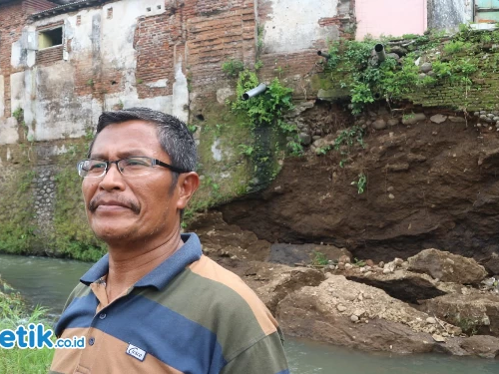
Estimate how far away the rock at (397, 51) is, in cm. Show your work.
Endpoints: (390, 47), (405, 54)
True size: about 28.9 cm
Apparent size = sqrt((405 - 390)^2 + (54 - 47)^2) = 17 px
Focal length: about 530 px
Distance from the camera = focal length * true size / apparent size = 530 * 28.9 / 17 = 901.0 cm
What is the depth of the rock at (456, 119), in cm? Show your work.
Endpoints: (448, 118), (465, 120)
True size: about 28.3 cm
Apparent size = sqrt((465 - 448)^2 + (120 - 118)^2) = 17 px
Distance from the camera = focal length * true size / apparent size = 530 * 28.3 / 17 = 882.3 cm
